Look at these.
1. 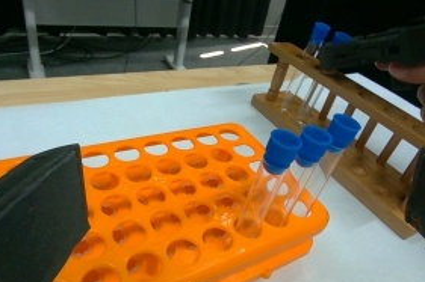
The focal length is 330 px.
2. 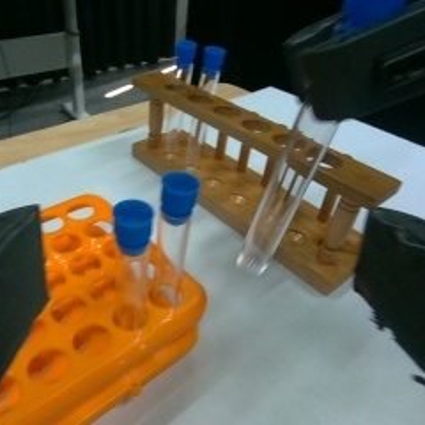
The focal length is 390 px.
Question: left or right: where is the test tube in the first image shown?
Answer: right

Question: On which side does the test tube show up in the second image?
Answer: left

